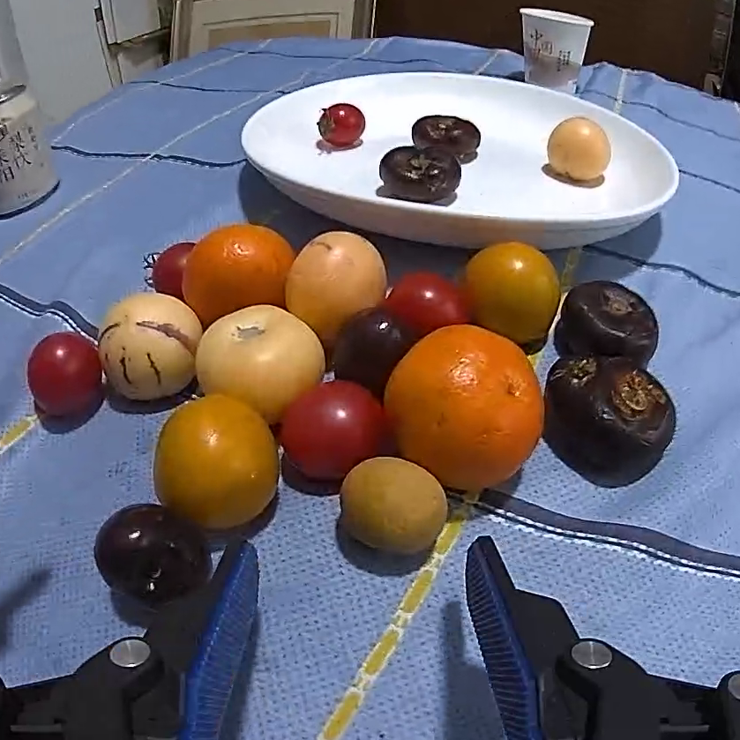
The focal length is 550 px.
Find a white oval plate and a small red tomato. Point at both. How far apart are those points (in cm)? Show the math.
White oval plate: pixel (392, 104), depth ~ 35.8 cm
Small red tomato: pixel (333, 427), depth ~ 15.6 cm
Difference in the image plane ~ 23.6 cm
Depth difference = 35.8 - 15.6 = 20.2 cm
Straight-line distance = sqrt(difference in the image plane**2 + depth difference**2) = sqrt(23.6**2 + 20.2**2) = 31.1 cm
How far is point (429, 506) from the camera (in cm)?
13.8
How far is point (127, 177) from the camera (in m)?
0.34
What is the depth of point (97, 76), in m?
1.19
